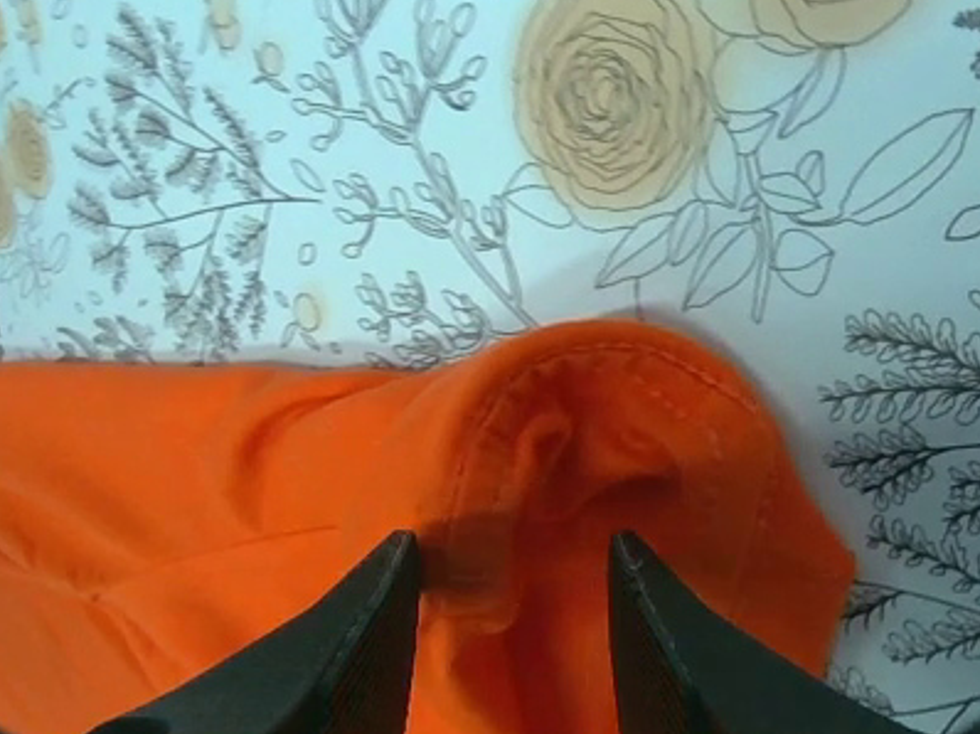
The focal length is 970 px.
Which way the floral cloth @ [922, 114] moves to reach the orange cloth @ [84, 533], left or right in the image: left.
The vertical direction in the picture that takes the orange cloth @ [84, 533] to the floral cloth @ [922, 114] is up.
the orange cloth @ [84, 533] is the destination; in depth from the camera, the floral cloth @ [922, 114] goes farther
